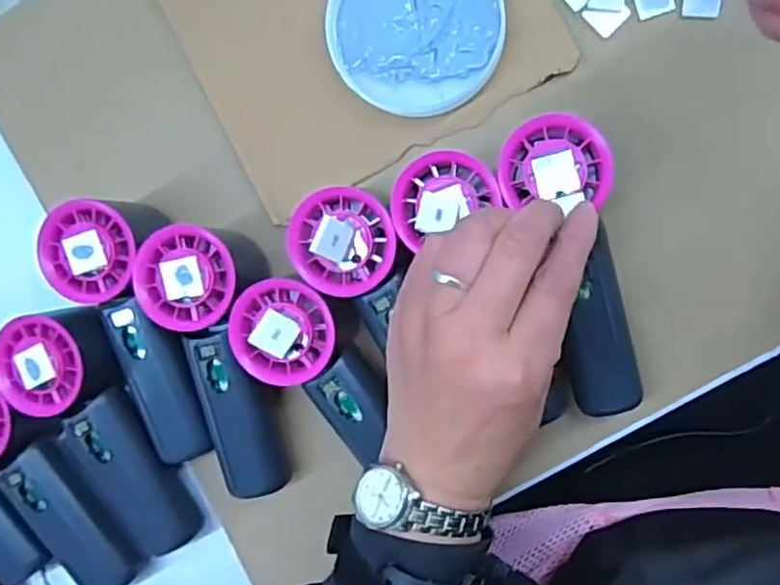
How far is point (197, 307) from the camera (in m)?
0.353
